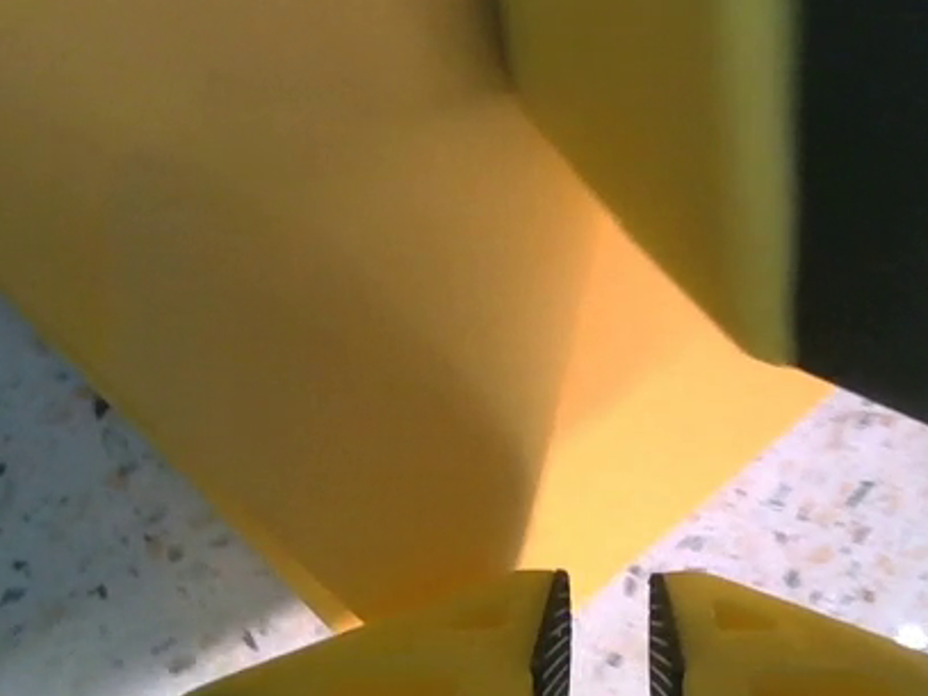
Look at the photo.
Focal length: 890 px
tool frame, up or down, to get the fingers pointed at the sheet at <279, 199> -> up
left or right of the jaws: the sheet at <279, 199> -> left
